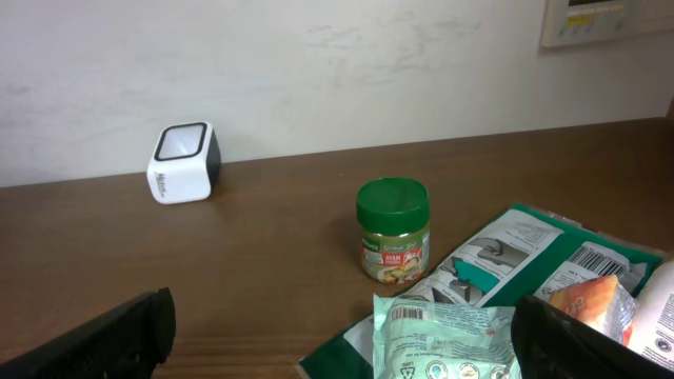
The horizontal offset in the image from the tool tip to the green ribbed lid is 5 centimetres to the right.
To line the gripper up with the packet at (440, 341), it should move 7 centimetres to the right and 11 centimetres down.
Only counting the approach direction, the green ribbed lid is forward of the fingertip plane by 20 centimetres.
